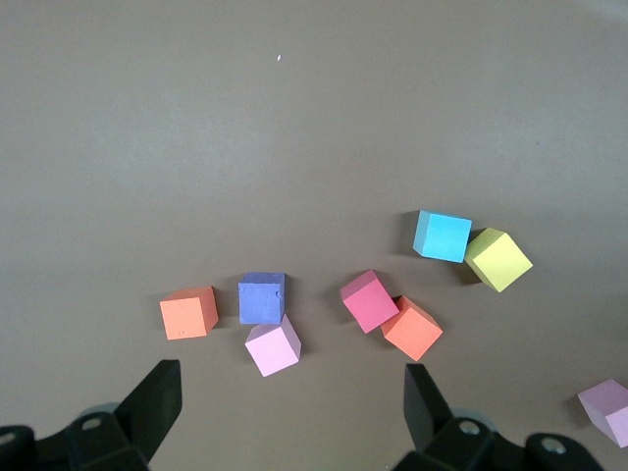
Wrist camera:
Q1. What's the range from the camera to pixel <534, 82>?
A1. That's 54.7 centimeters.

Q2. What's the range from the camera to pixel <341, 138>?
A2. That's 56.5 centimeters.

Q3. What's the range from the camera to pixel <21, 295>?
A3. That's 61.4 centimeters.

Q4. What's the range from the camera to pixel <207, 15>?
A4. That's 54.0 centimeters.

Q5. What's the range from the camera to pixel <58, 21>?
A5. That's 54.4 centimeters.

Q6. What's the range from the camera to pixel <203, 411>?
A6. That's 64.3 centimeters.

